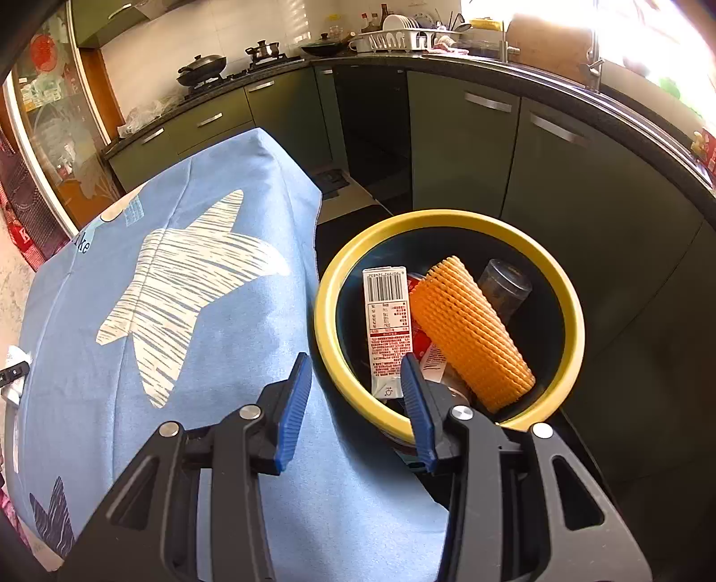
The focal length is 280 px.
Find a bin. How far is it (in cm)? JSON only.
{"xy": [577, 314], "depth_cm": 17.6}
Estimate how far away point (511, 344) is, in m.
0.207
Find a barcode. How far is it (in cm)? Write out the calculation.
Location: (385, 286)
Edge pixels: (367, 288), (403, 285)
Size in the image = √((403 - 367)² + (288 - 285)²) = 36 px
Actual size ≈ 3.1 cm
Distance = focal length × actual size / size in the image = 280 × 3.1 / 36 = 24.1 cm
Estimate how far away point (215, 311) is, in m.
0.173
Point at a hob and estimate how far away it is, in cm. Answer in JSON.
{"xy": [237, 76], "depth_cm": 110.8}
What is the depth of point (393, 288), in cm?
23.3
